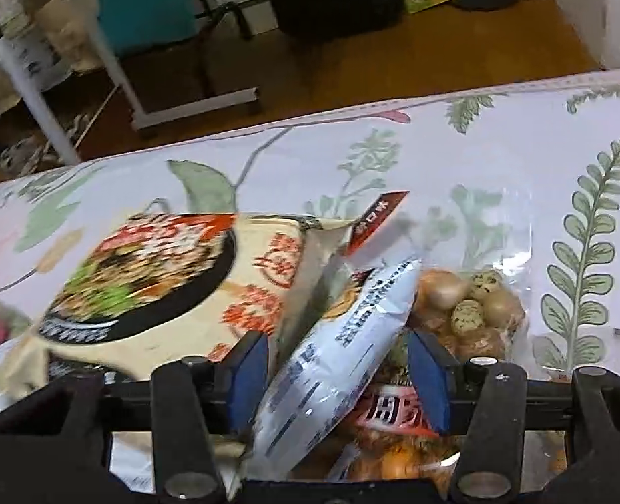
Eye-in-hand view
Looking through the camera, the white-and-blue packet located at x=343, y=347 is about 0.173 m away.
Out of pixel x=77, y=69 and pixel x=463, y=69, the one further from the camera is pixel x=77, y=69.
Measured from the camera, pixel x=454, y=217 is 0.270 m away.
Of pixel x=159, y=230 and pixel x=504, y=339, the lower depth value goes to pixel x=504, y=339.
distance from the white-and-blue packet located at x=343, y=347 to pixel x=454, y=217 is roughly 0.130 m
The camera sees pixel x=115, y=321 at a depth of 0.221 m.
